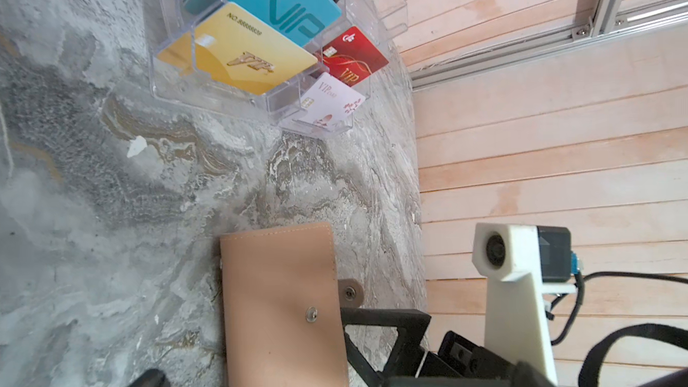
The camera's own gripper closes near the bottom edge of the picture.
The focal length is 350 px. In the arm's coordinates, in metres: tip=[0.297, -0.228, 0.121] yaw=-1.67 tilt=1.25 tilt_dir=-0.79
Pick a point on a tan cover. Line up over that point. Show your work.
Tan cover: at (286, 352)
Going straight down, the gripper lands at: (91, 368)
Offset right in the picture ≈ 0.093 m
Offset up in the picture ≈ 0.001 m
Picture right, in the arm's axes = (cos(yaw), sin(yaw)) = (cos(-1.67), sin(-1.67)) = (-0.099, -0.995)
Picture up, in the arm's axes = (-sin(yaw), cos(yaw)) = (0.995, -0.099)
Move = offset right × picture right + offset up × picture up = 0.093 × (-0.099, -0.995) + 0.001 × (0.995, -0.099) = (-0.008, -0.093) m
Target = tip + move = (0.297, -0.228) + (-0.008, -0.093) = (0.289, -0.321) m
Length of the move = √((-0.008)² + (-0.093)²) = 0.093 m
Lined up to begin with (within 0.02 m)? 0.093 ≥ 0.02, so no
